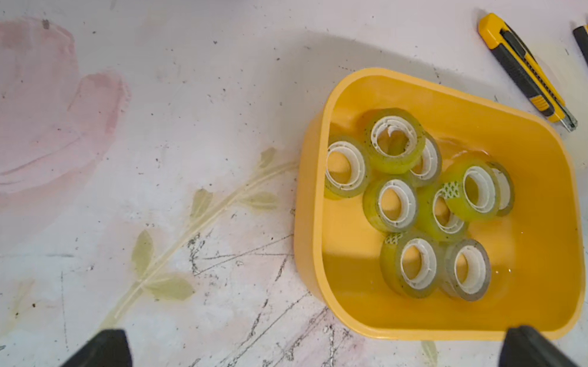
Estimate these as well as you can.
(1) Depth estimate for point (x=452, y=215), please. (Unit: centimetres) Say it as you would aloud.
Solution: Thirty-four centimetres.
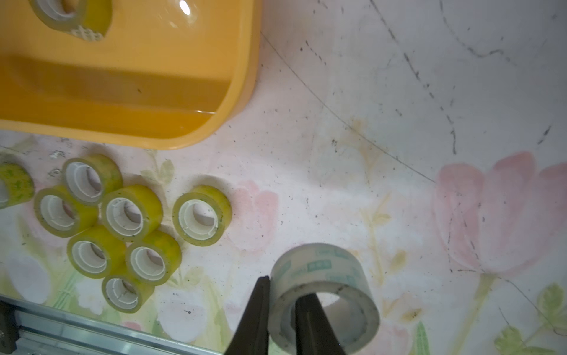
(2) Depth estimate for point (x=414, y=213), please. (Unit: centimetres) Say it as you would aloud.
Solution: Seventeen centimetres.
